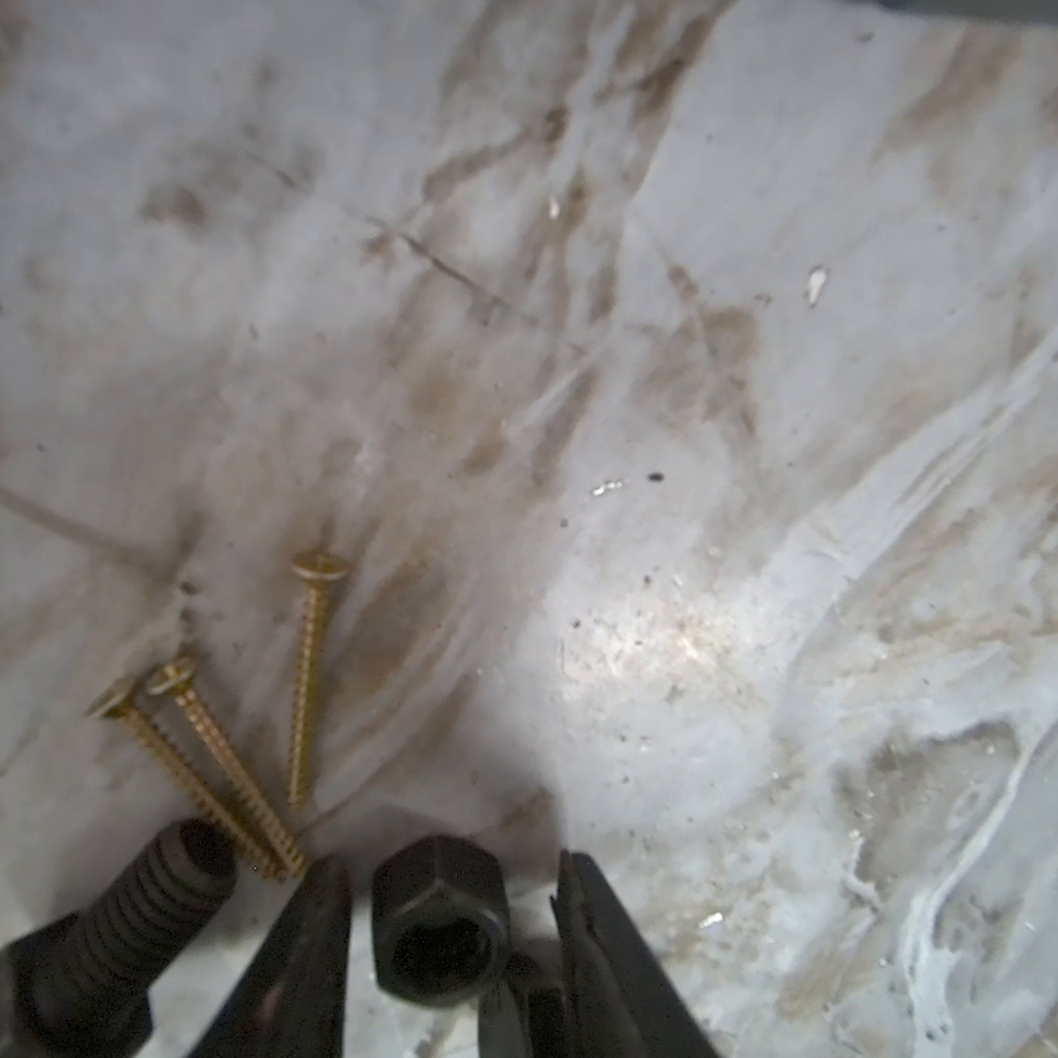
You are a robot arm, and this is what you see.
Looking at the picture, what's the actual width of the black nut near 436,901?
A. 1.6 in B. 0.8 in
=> B
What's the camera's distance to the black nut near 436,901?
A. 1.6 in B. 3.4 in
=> B
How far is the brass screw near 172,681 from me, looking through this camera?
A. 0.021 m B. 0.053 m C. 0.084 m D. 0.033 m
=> C
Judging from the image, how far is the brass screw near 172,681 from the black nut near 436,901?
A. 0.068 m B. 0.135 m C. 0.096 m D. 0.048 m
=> D
